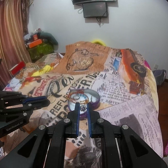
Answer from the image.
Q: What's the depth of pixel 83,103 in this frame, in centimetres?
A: 23.5 centimetres
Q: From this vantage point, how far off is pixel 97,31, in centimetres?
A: 115.6 centimetres
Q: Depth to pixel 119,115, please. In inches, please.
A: 8.2 inches
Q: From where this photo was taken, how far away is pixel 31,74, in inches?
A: 29.6 inches
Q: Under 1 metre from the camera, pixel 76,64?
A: yes
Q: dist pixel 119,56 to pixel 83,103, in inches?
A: 24.0 inches
